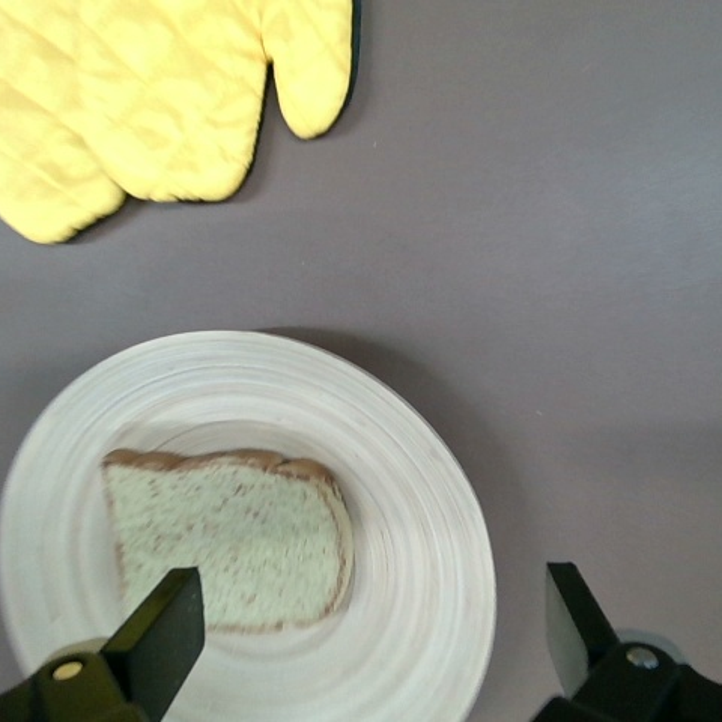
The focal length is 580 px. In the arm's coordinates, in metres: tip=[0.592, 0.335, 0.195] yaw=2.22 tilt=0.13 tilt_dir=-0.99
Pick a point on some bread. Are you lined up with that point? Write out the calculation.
Bread: at (221, 536)
Spot straight below the gripper: (426, 444)
Offset right in the picture ~ -0.124 m
Offset up in the picture ~ -0.060 m
Picture right, in the arm's axes = (cos(yaw), sin(yaw)) = (cos(2.22), sin(2.22)) = (-0.605, 0.797)
Picture up, in the arm's axes = (-sin(yaw), cos(yaw)) = (-0.797, -0.605)
Move = offset right * picture right + offset up * picture up = -0.124 * (-0.605, 0.797) + (-0.060) * (-0.797, -0.605) = (0.123, -0.063) m
Target = tip + move = (0.592, 0.335) + (0.123, -0.063) = (0.715, 0.272) m
Distance to move = sqrt(0.123**2 + (-0.063)**2) = 0.138 m
Lined up (within 0.02 m)? 0.138 >= 0.02, so no
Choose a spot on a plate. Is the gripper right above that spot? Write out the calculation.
Plate: at (415, 498)
Spot straight below the gripper: (426, 444)
Offset right in the picture ~ -0.008 m
Offset up in the picture ~ -0.034 m
Picture right, in the arm's axes = (cos(yaw), sin(yaw)) = (cos(2.22), sin(2.22)) = (-0.605, 0.797)
Picture up, in the arm's axes = (-sin(yaw), cos(yaw)) = (-0.797, -0.605)
Move = offset right * picture right + offset up * picture up = -0.008 * (-0.605, 0.797) + (-0.034) * (-0.797, -0.605) = (0.032, 0.014) m
Target = tip + move = (0.592, 0.335) + (0.032, 0.014) = (0.624, 0.349) m
Distance to move = sqrt(0.032**2 + 0.014**2) = 0.035 m
Lined up (within 0.02 m)? 0.035 >= 0.02, so no
